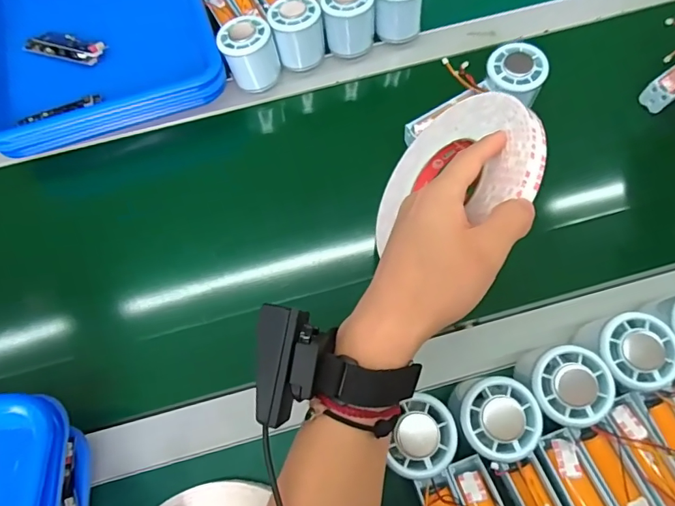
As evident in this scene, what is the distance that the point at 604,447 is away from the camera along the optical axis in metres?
0.343

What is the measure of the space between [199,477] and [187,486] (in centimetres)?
1.1

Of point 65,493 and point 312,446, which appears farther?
point 65,493

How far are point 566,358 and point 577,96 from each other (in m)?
0.395

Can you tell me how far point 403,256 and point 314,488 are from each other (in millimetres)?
143

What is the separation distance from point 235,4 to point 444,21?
29.8 centimetres

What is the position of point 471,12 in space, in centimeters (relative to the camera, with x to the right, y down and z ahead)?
(19.1, -34.2, 65.3)

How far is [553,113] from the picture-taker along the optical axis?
61.5cm

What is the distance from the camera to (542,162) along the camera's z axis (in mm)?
300

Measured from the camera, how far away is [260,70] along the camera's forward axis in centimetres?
50.7

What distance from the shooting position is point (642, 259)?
0.585 meters

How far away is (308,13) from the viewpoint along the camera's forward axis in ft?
1.586

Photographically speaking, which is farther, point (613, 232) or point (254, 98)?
point (613, 232)

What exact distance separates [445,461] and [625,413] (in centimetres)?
15.1

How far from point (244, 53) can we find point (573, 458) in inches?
18.55

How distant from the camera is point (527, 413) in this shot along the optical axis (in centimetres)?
33.3

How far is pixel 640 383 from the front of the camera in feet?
1.118

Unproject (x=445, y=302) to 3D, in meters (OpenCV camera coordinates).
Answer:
(0.063, 0.028, 0.266)

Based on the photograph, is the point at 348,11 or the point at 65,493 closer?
the point at 65,493

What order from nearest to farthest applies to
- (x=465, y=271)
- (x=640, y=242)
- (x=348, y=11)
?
(x=465, y=271), (x=348, y=11), (x=640, y=242)

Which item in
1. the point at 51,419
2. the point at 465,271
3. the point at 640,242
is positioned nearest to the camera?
the point at 465,271

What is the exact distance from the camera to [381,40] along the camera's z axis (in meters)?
0.537

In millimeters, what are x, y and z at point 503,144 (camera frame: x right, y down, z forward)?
(114, -75, 316)
